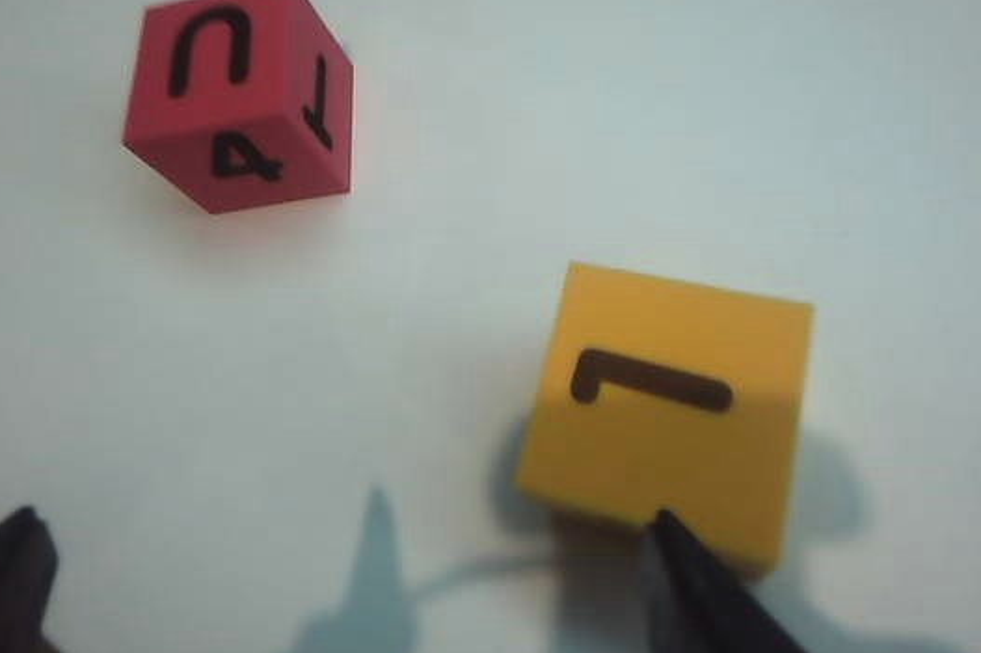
**Question:** How much more must the gripper move forward for its fingers to be level with the yellow block at 674,417? Use cm.
**Answer:** About 6.2 cm

**Question:** In which lateral direction, left or right, does the yellow block at 674,417 sit relative to the gripper?
**Answer:** Right

**Question:** Q: how far are the fingertips from the pink-red block at 241,88? Use cm.
**Answer:** About 16.8 cm

